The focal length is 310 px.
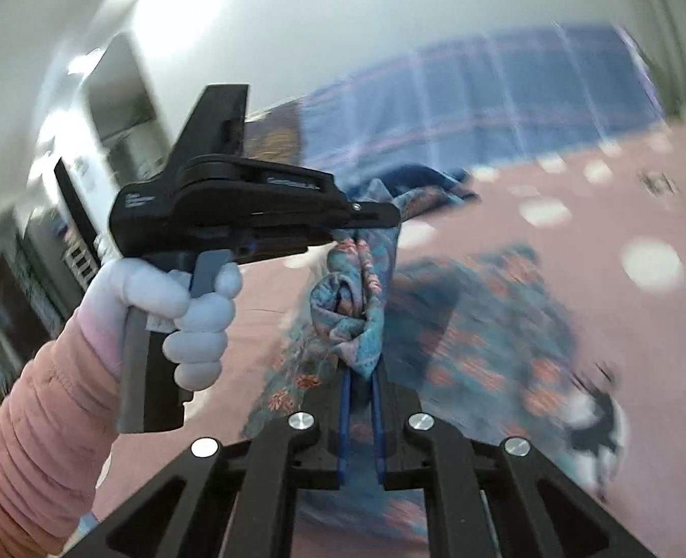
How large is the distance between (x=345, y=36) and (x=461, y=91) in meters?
0.608

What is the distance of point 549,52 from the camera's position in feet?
2.306

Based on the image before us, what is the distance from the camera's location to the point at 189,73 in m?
1.419

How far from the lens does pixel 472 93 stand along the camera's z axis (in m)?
0.873

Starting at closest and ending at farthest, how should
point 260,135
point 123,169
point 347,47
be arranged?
point 347,47, point 260,135, point 123,169

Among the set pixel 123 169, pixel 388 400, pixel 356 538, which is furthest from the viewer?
pixel 123 169

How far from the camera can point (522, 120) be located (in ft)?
2.629

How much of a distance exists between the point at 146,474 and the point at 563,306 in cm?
46.0

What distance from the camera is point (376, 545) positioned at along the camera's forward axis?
13.6 cm

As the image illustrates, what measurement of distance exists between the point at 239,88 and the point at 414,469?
0.199m

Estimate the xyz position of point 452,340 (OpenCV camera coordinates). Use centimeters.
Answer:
(9.4, 5.3, 25.4)

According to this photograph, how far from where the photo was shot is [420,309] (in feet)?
1.001

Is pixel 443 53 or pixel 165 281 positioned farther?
pixel 443 53

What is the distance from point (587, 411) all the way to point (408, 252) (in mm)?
310

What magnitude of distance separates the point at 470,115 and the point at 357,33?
2.164ft

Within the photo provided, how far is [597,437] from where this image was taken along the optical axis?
133 mm

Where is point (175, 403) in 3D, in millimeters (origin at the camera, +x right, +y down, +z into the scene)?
(-87, 63, 135)

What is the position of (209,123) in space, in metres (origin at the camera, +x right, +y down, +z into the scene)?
(-0.073, -0.083, 0.142)

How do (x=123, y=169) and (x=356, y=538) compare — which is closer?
(x=356, y=538)

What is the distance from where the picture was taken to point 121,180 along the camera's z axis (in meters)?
3.126

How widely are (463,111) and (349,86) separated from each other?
1.642 ft

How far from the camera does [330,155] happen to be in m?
1.178

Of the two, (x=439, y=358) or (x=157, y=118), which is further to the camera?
(x=157, y=118)
